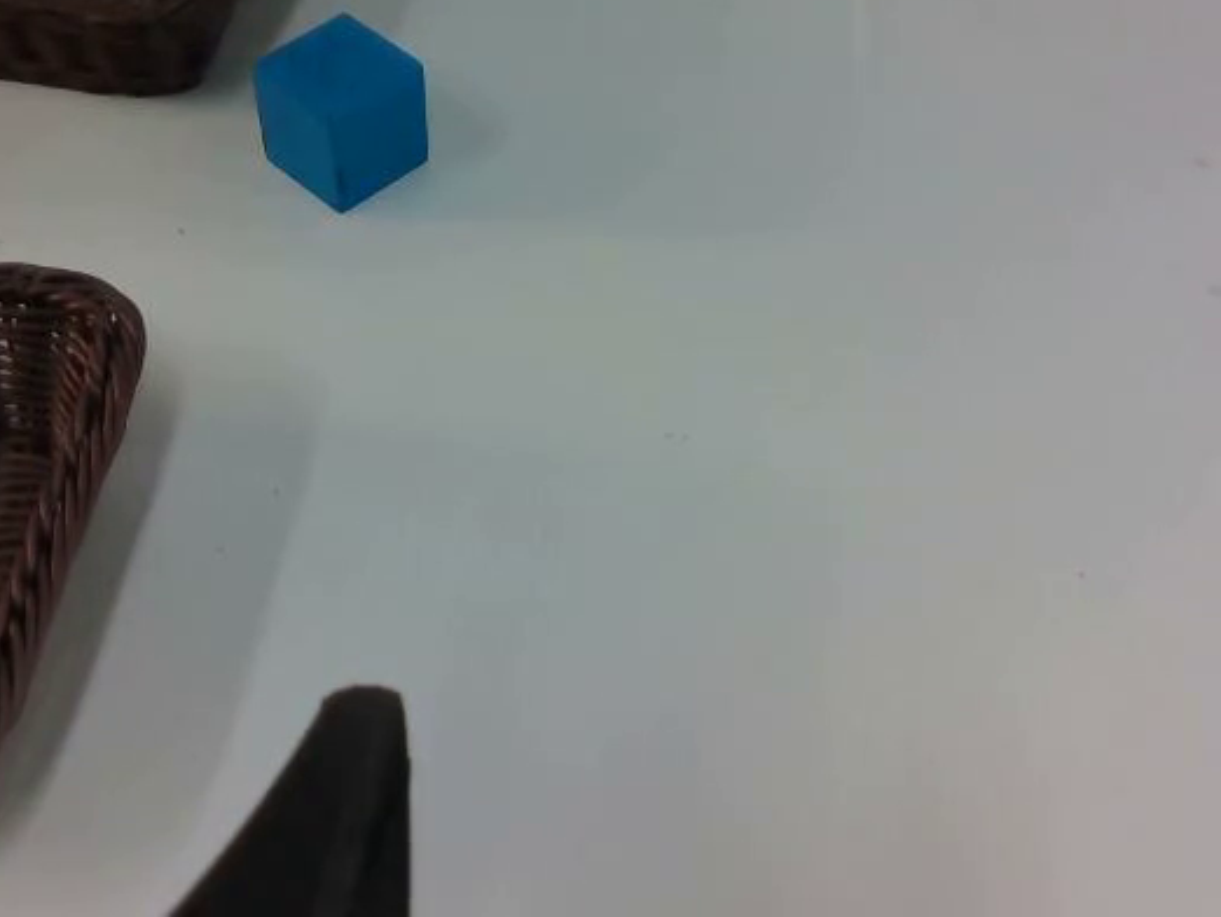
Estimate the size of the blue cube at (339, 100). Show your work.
Real size ≈ 6.7 cm
Opposite edges: (304, 34), (385, 187)
Size in the image = √((385 − 304)² + (187 − 34)²) = 173 px
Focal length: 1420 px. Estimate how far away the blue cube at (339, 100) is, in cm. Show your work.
Depth = focal length × real size / size in the image = 1420 × 6.7 / 173 = 55.0 cm
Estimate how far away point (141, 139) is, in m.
0.605
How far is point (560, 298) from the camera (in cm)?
54.0
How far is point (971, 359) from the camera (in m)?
0.516
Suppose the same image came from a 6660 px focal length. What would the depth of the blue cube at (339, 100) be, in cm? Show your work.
Depth = focal length × real size / size in the image = 6660 × 6.7 / 173 = 257.9 cm
